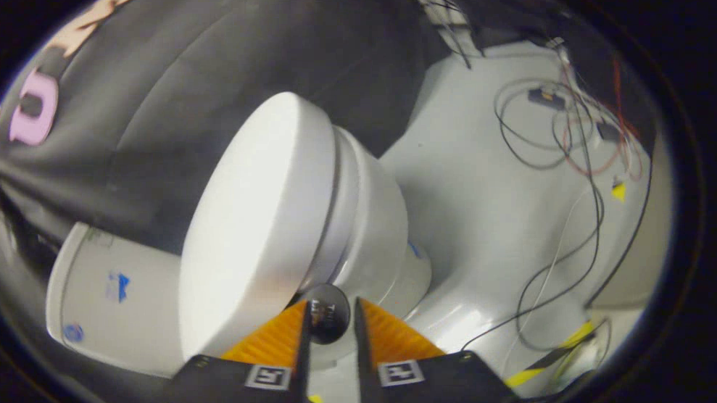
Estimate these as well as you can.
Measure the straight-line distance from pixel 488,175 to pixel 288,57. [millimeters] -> 538 millimeters.
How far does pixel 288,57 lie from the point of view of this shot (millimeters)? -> 431 millimeters.
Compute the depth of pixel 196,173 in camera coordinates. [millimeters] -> 504 millimeters.
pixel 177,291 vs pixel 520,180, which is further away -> Pixel 520,180.
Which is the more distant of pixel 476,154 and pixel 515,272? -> Pixel 476,154.
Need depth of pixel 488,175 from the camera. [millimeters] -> 469 millimeters.
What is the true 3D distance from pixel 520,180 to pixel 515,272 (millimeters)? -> 213 millimeters.
